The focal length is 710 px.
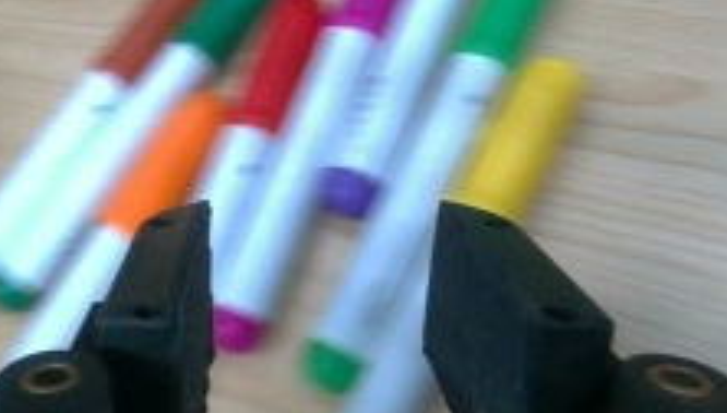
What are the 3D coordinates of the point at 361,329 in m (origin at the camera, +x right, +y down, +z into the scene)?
(-0.001, 0.028, 0.163)

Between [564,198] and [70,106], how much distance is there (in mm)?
137

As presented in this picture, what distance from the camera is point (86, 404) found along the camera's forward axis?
0.063 m

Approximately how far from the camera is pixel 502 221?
0.099 meters

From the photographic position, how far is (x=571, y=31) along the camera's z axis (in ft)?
0.659

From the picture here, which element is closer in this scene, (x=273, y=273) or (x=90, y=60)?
(x=273, y=273)

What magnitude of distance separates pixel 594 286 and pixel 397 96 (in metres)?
0.065

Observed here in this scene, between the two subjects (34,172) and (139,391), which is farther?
(34,172)

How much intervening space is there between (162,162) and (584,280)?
0.109 metres

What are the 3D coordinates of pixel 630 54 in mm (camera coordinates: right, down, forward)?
(67, -39, 196)

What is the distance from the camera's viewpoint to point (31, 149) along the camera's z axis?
0.212 metres

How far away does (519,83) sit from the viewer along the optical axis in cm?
18.1

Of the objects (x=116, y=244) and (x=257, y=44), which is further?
(x=257, y=44)

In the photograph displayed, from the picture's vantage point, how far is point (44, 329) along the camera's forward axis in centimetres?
17.2

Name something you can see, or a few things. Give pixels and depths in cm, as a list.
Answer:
- markers [329, 149]: 18.3 cm

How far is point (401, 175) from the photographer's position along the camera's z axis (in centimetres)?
17.7

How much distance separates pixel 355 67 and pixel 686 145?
8.2cm

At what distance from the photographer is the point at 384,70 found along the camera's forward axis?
0.188 m
